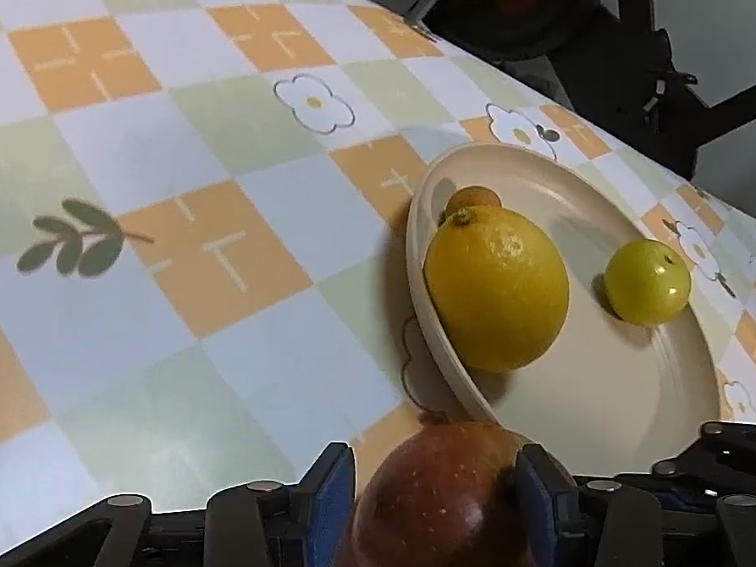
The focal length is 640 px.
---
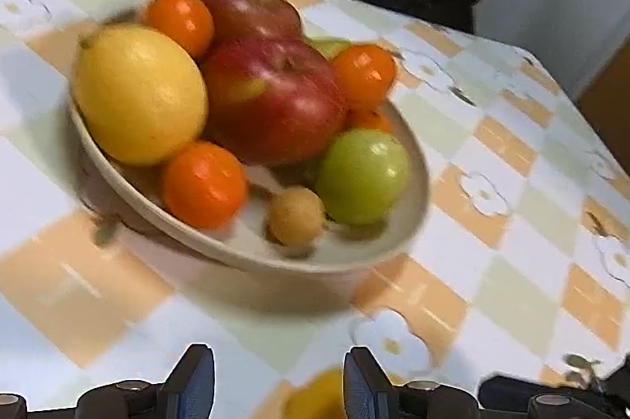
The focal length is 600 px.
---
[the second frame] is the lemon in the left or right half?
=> left
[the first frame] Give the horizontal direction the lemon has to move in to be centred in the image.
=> left
